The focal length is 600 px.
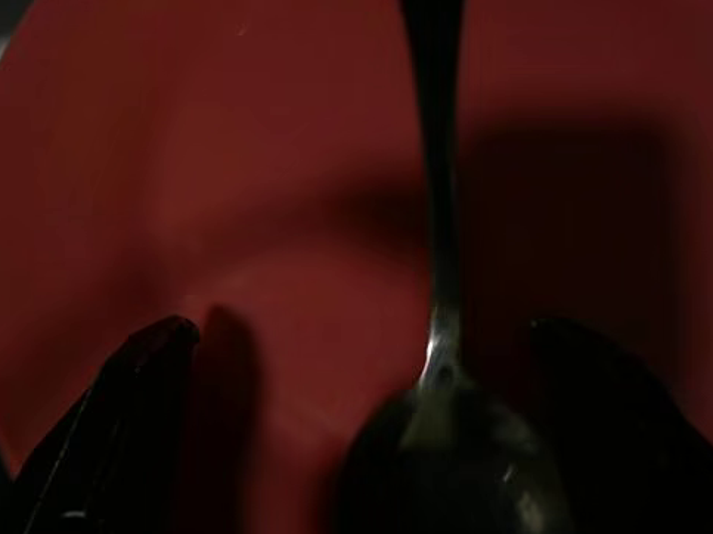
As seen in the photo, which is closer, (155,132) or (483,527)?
(483,527)

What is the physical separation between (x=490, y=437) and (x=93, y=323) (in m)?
0.075

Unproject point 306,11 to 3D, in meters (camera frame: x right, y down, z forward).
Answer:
(-0.011, -0.057, 0.134)

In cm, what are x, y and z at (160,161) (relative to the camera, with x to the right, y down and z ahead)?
(-4.3, -2.3, 12.8)

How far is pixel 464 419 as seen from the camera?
10.1 cm

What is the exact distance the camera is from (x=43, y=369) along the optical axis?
104 millimetres

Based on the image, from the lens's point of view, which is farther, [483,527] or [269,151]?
[269,151]

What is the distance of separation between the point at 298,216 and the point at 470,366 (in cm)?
4.6

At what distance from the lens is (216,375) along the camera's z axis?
0.114 metres

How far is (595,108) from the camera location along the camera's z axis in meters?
0.125

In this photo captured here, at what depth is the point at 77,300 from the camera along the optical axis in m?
0.111

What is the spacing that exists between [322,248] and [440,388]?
0.037 m

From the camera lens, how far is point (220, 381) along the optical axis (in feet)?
0.372

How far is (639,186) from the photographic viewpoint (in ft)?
0.398

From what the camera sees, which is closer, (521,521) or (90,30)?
(521,521)

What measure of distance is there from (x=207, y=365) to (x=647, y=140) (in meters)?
0.098

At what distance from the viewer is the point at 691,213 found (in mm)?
120

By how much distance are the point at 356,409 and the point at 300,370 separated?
0.013 meters

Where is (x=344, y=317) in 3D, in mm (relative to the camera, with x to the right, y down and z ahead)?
(-2, 10, 116)

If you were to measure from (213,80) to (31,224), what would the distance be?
5.0cm

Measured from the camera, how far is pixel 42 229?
11.2 cm
